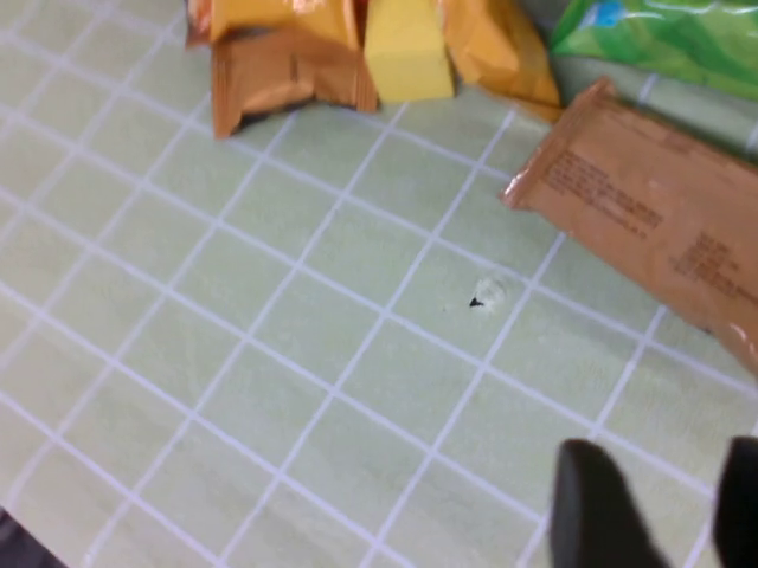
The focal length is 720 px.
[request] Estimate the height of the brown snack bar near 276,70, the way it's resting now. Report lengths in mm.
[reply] 25 mm
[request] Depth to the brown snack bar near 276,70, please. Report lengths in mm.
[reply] 335 mm
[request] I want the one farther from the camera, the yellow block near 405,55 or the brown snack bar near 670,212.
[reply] the yellow block
